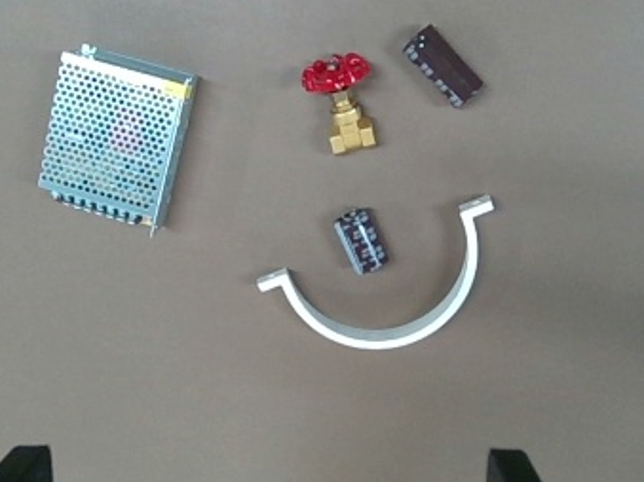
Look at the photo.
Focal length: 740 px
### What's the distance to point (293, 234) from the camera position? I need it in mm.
Approximately 613 mm.

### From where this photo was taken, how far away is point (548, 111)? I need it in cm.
Approximately 57.3 cm.

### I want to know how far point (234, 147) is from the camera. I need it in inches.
Approximately 23.5 in.

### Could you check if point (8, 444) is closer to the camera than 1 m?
Yep.

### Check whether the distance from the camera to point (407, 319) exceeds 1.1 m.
Nope.

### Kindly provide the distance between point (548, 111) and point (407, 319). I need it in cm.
Approximately 20.5 cm.

